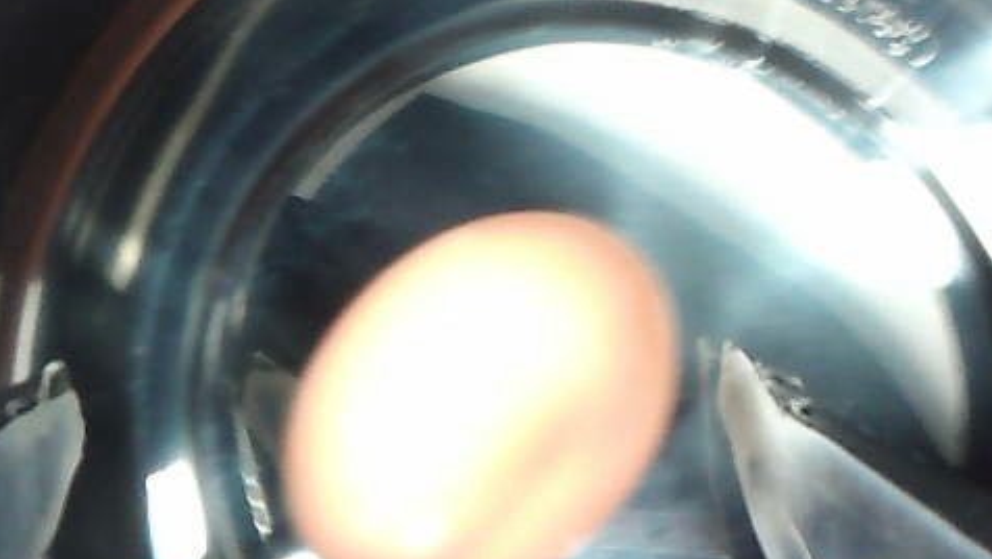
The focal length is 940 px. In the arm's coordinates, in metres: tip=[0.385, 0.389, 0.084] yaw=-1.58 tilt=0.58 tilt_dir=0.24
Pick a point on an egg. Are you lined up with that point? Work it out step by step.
Egg: pixel (480, 403)
Where the gripper would land: (407, 391)
Gap right in the picture ≈ 0.012 m
Gap up in the picture ≈ -0.001 m
Picture right, in the arm's axes = (cos(yaw), sin(yaw)) = (cos(-1.58), sin(-1.58)) = (-0.009, -1.000)
Picture up, in the arm's axes = (-sin(yaw), cos(yaw)) = (1.000, -0.009)
Move = gap right · picture right + gap up · picture up = 0.012 · (-0.009, -1.000) + (-0.001) · (1.000, -0.009) = (-0.001, -0.012) m
New position = tip + move = (0.385, 0.389) + (-0.001, -0.012) = (0.384, 0.377) m
Distance to move = √((-0.001)² + (-0.012)²) = 0.012 m
Lined up (within 0.02 m)? 0.012 < 0.02, so yes
